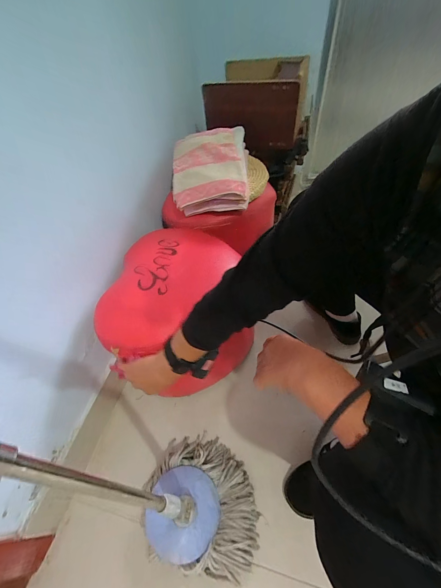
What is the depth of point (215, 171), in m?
0.701
